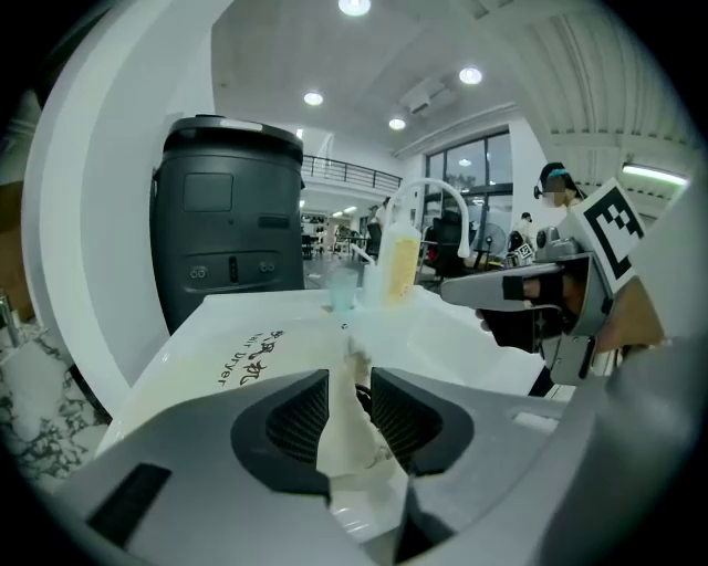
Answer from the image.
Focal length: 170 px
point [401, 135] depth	462.8 cm
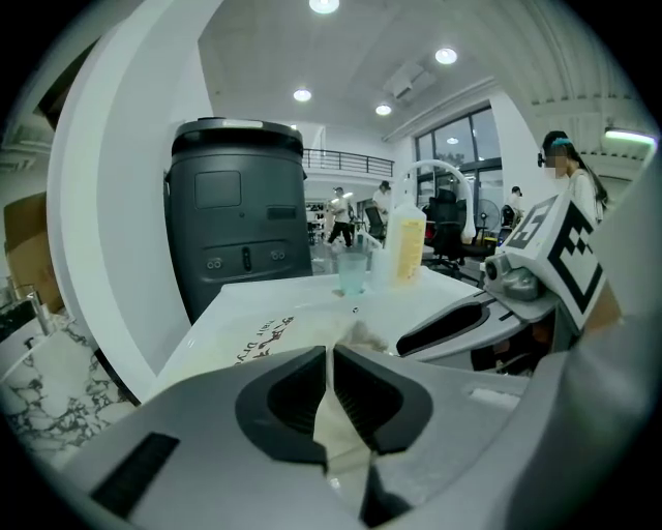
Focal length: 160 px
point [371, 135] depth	487.7 cm
